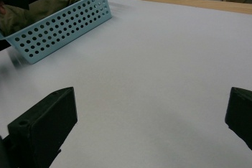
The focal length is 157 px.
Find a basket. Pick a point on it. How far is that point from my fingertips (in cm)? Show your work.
Where the fingertips would meet: pixel (148, 90), depth ≈ 11.2 cm
Basket: pixel (62, 28), depth ≈ 40.3 cm
Forward = object depth - fingertip depth = 40.3 - 11.2 = 29.1 cm
Right of the fingertips ≈ -19.9 cm
Down from the fingertips ≈ -14.5 cm
Straight-line distance = sqrt(forward^2 + right^2 + down^2) = sqrt(29.1^2 + (-19.9)^2 + (-14.5)^2) = 38.1 cm
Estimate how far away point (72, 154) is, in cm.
19.8
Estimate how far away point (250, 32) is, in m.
0.29
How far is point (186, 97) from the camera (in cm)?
21.9
